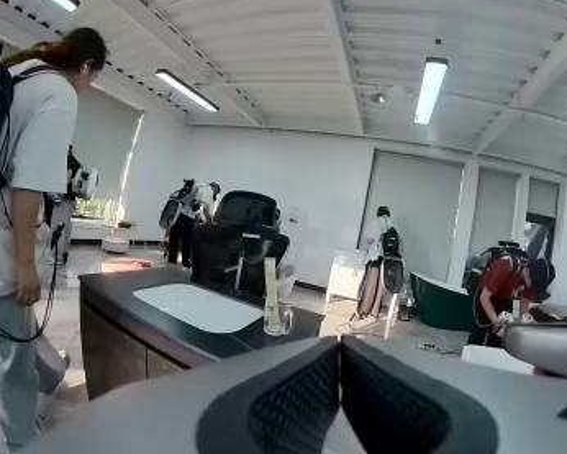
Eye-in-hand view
In this image, which is closer: point (x=426, y=51) or point (x=258, y=110)? Reply in plain English. -> That would be point (x=426, y=51).
How far are point (x=421, y=49) and point (x=307, y=276) from each other? No need to be exact. Reply in plain English. -> My estimate is 361 cm.
what is distance between point (x=313, y=92) and point (x=426, y=51)
No need to be exact. Reply in plain English. -> Roughly 169 cm.
